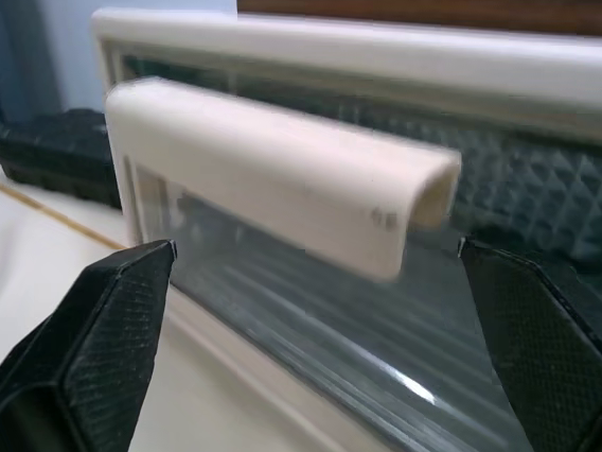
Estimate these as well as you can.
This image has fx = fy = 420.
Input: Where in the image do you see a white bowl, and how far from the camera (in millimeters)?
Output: I don't see a white bowl.
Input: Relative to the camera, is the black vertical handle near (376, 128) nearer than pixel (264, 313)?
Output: I'd need a view that shows the black vertical handle, and this one doesn't.
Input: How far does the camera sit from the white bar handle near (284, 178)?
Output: 124 millimeters.
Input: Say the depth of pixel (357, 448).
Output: 174 millimeters.
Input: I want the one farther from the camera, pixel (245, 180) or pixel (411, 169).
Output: Pixel (245, 180).
